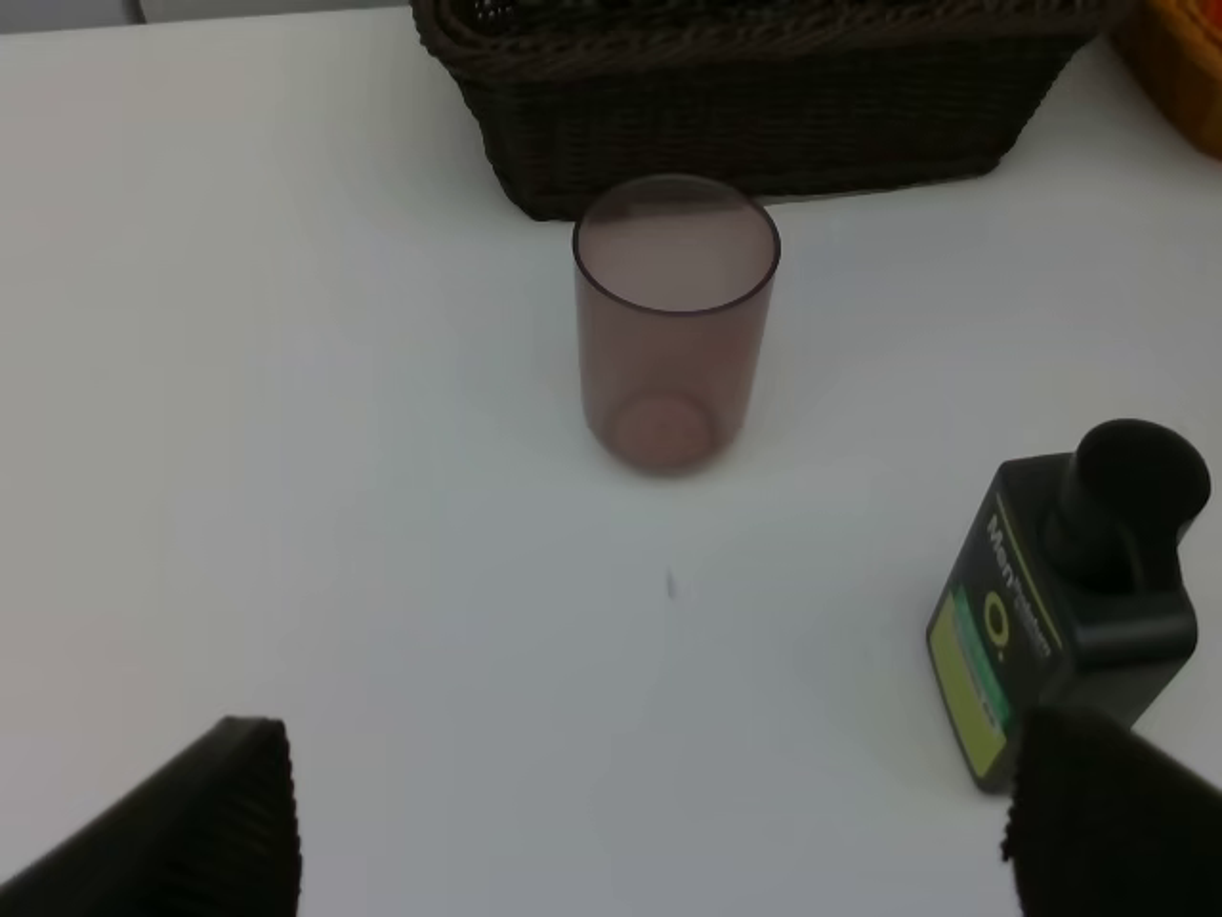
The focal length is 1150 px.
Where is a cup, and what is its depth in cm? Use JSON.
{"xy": [673, 316], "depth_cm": 35.0}
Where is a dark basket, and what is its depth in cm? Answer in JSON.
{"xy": [764, 98], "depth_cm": 47.1}
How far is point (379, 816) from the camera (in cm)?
35.0
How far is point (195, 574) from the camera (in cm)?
40.2
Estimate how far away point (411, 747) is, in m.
0.36
